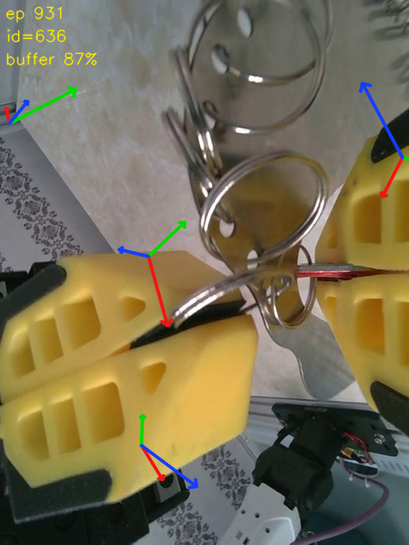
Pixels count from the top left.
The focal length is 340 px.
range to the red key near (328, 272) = 7.7 centimetres.
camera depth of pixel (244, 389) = 7.1 centimetres.
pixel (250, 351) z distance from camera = 6.7 centimetres.
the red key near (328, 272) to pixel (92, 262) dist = 5.3 centimetres.
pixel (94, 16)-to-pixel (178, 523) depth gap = 27.7 centimetres.
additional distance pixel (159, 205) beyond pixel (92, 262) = 43.4 centimetres.
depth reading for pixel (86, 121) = 51.3 centimetres.
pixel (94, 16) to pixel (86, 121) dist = 15.0 centimetres.
